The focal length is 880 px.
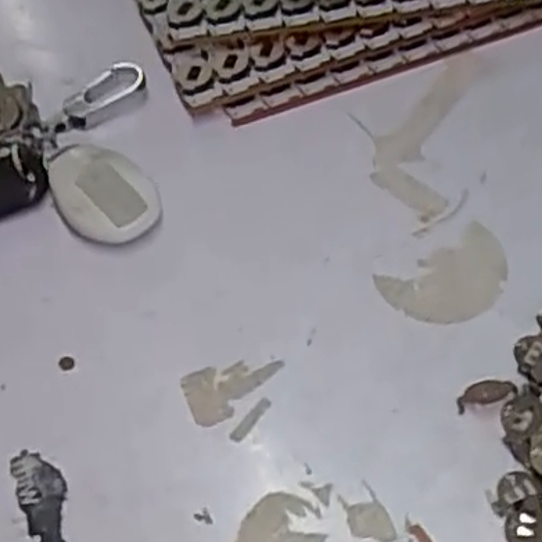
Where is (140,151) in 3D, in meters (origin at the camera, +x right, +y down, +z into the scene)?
(-0.056, -0.052, 0.391)

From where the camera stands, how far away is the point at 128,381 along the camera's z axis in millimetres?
339

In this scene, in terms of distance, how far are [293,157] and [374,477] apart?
0.151m

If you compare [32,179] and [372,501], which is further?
[32,179]

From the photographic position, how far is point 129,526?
30.7cm

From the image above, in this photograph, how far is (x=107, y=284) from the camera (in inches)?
14.32

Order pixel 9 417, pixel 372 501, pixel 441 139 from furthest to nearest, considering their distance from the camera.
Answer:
pixel 441 139 > pixel 9 417 > pixel 372 501

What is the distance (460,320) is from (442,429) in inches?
1.83

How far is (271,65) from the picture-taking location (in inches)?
16.09

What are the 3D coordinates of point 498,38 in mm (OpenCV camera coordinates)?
(110, -113, 419)

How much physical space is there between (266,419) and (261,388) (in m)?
0.013

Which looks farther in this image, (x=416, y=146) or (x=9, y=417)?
(x=416, y=146)

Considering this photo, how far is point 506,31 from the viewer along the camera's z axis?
0.418 metres

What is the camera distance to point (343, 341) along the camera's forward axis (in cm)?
33.9

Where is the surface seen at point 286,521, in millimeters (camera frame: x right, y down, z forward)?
(5, 86, 302)

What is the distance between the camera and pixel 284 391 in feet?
1.083

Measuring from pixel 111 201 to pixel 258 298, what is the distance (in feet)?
0.242

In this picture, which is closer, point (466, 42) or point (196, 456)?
point (196, 456)

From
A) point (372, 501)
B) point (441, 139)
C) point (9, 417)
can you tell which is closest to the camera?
point (372, 501)

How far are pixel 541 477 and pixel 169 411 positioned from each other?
0.447ft

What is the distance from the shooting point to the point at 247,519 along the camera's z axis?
1.001 ft

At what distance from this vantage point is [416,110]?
1.312ft

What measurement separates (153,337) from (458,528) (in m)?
0.136
